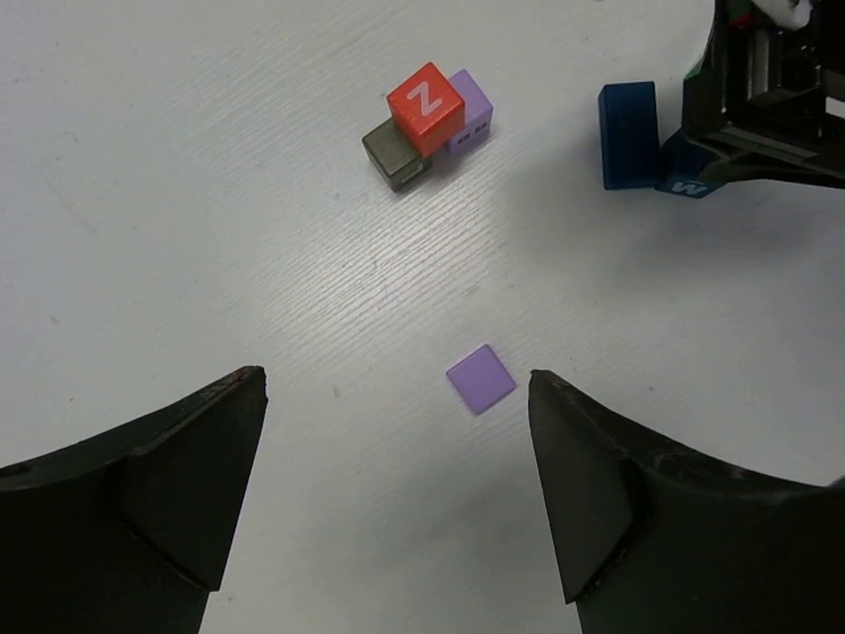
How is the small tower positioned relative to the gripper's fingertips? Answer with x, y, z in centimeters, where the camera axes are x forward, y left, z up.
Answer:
(11.3, -1.2, 12.3)
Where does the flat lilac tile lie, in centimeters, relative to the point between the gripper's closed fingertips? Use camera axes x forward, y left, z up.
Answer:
(16.1, -4.5, -1.8)
